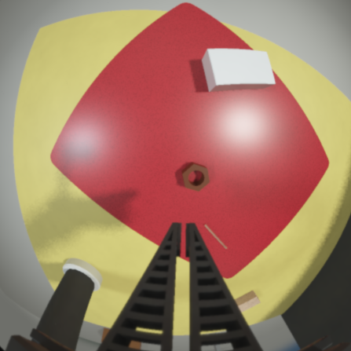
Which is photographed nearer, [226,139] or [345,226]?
[226,139]

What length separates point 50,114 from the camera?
182mm

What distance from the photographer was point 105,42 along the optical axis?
6.24 inches

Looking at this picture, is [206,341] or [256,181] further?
[256,181]

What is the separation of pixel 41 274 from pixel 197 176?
7.513 ft

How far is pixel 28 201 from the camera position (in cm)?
21.7

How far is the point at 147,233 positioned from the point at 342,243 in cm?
61.4

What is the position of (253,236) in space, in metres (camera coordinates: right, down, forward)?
(0.139, 0.112, 0.248)

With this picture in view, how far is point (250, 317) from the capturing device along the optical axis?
14.32 inches

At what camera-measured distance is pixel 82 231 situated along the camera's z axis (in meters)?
0.234

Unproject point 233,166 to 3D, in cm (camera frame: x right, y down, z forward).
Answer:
(8.0, -1.3, 21.2)

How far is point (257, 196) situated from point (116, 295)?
37.8 centimetres

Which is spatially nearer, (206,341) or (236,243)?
(206,341)

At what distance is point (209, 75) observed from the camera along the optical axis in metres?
0.163

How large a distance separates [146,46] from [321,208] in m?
0.465

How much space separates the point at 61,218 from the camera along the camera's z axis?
226 millimetres

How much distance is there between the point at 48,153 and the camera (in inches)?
7.76
